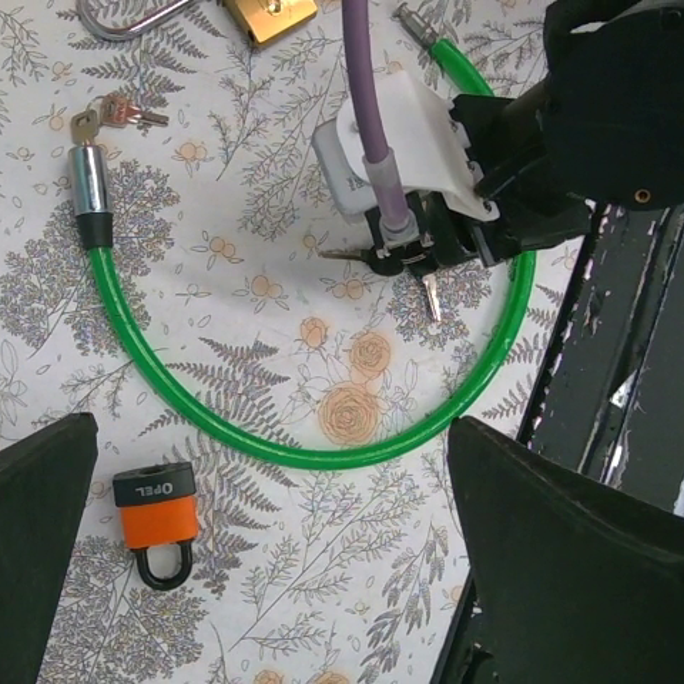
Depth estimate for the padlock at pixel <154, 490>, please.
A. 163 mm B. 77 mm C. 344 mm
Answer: C
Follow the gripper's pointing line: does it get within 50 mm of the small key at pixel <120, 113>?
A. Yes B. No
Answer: B
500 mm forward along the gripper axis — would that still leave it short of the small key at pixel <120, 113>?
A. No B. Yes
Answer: A
